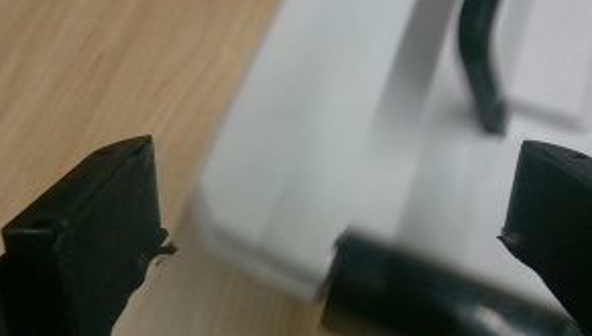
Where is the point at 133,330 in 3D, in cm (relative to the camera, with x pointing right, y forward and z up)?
(-9.9, 27.2, -9.9)

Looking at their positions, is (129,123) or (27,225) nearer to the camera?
(27,225)

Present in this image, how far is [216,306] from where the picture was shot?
0.272 metres

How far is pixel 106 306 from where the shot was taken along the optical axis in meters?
0.078

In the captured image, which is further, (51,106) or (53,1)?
(53,1)

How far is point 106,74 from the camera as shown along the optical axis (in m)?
0.337

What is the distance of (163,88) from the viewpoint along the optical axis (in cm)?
32.8

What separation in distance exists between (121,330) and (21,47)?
0.244m

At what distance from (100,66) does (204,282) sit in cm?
18.9

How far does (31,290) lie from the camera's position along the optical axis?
66 mm

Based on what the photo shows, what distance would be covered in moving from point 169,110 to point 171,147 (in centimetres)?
2.9

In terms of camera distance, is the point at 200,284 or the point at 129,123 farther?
the point at 129,123

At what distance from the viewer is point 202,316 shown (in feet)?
0.888

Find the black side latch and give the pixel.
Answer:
[456,326]

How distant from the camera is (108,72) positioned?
0.337m

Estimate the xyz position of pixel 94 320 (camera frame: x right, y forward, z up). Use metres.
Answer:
(-0.033, 0.073, -0.025)

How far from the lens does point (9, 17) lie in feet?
1.202

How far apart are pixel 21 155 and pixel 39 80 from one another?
64 mm
